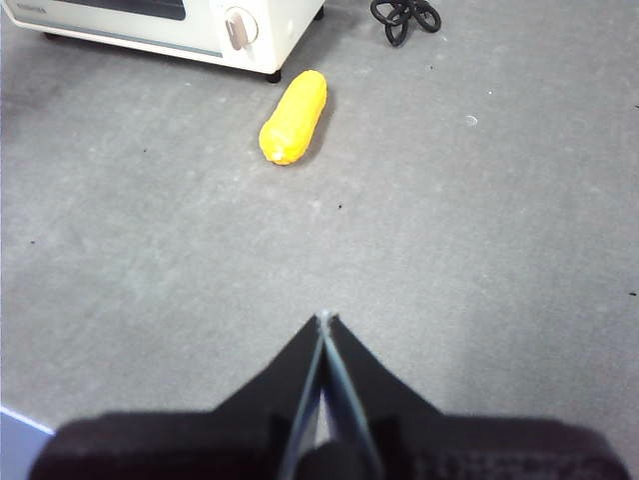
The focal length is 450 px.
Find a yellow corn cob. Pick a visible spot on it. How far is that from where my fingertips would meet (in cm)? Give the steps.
Where the fingertips would meet: pixel (327, 325), depth: about 13.4 cm
Yellow corn cob: pixel (287, 132), depth: about 42.1 cm
Ahead = object depth - fingertip depth = 42.1 - 13.4 = 28.7 cm
Right of the fingertips: about -3.8 cm
Down from the fingertips: about -12.5 cm
Distance = sqrt(ahead^2 + right^2 + down^2) = sqrt(28.7^2 + (-3.8)^2 + (-12.5)^2) = 31.5 cm
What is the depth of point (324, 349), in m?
0.109
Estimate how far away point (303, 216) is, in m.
0.409
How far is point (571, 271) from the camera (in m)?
0.366
